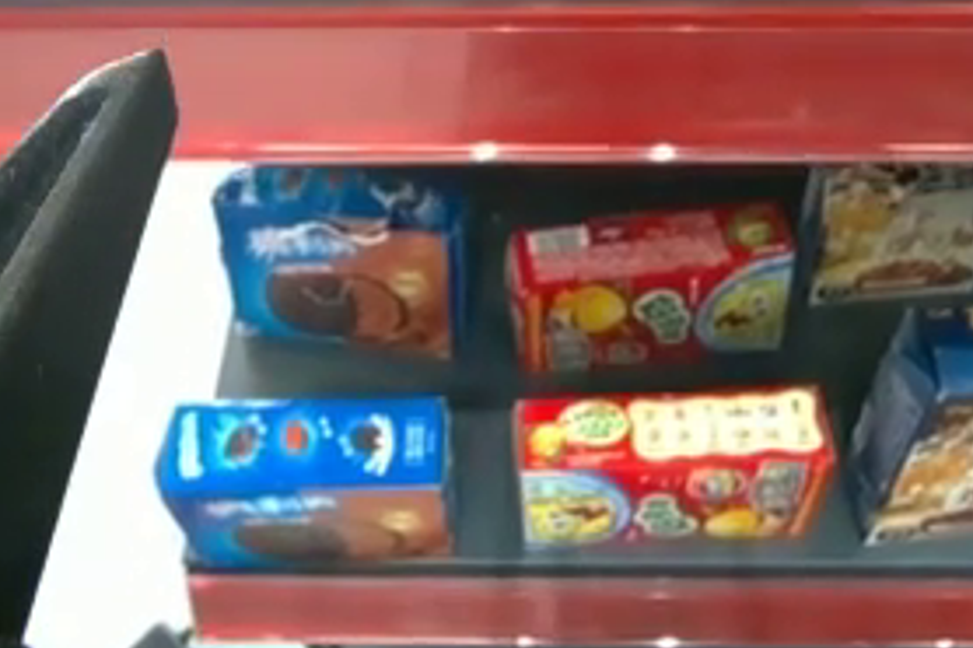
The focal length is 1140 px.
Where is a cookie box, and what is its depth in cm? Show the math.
Position in the image: (302, 481)
Edges: (159, 486), (446, 477)
Apparent size = √((446 − 159)² + (486 − 477)²) = 287 px
True size ≈ 13.9 cm
Distance from the camera = focal length × true size ÷ apparent size = 1140 × 13.9 ÷ 287 = 55.2 cm
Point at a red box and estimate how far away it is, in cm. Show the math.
Position in the image: (652, 288)
Edges: (513, 299), (788, 277)
Apparent size = √((788 − 513)² + (299 − 277)²) = 276 px
True size ≈ 15.2 cm
Distance from the camera = focal length × true size ÷ apparent size = 1140 × 15.2 ÷ 276 = 62.8 cm
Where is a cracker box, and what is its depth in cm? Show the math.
Position in the image: (645, 467)
Edges: (524, 475), (832, 460)
Apparent size = √((832 − 524)² + (475 − 460)²) = 308 px
True size ≈ 15.1 cm
Distance from the camera = focal length × true size ÷ apparent size = 1140 × 15.1 ÷ 308 = 55.9 cm
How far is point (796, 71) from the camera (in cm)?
29.1
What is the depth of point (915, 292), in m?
0.690
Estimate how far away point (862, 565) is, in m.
0.591
